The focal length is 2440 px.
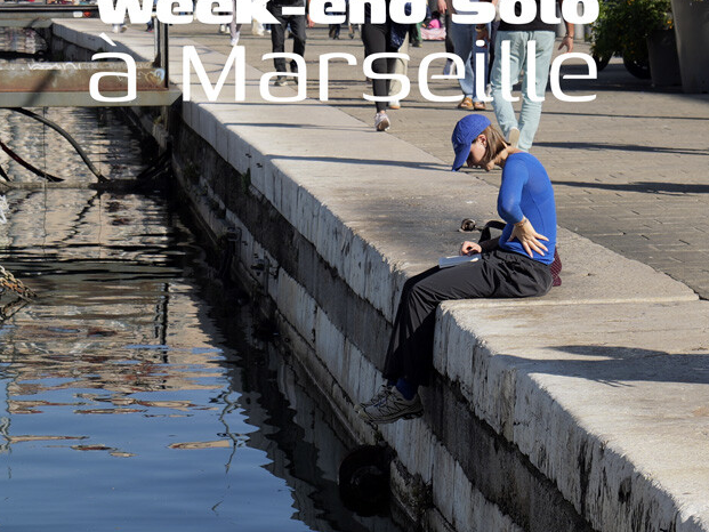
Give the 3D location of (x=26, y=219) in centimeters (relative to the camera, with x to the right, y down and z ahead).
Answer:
(-280, -40, 2083)

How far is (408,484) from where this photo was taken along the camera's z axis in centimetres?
1002

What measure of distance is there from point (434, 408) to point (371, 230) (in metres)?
2.52

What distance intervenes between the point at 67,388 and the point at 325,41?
79.3 ft

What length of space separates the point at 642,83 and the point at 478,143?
11.4 m

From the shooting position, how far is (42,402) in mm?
12837

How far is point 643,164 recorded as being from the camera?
635 inches

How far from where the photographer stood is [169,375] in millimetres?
13752

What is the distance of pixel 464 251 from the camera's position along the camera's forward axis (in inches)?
380

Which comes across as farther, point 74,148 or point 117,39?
point 117,39

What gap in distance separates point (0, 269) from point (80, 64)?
5402mm

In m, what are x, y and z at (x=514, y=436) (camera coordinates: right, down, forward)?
(0.51, 0.54, 7.80)

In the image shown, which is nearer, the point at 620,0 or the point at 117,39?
the point at 620,0

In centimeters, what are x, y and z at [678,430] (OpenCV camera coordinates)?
(90, 46, 681)

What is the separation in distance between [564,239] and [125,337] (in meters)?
4.51

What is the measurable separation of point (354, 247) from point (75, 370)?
2.78 meters

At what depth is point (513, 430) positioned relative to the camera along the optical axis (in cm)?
782

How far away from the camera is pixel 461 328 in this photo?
28.8 ft

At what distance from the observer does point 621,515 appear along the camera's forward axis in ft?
21.1

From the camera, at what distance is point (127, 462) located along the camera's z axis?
37.4 feet
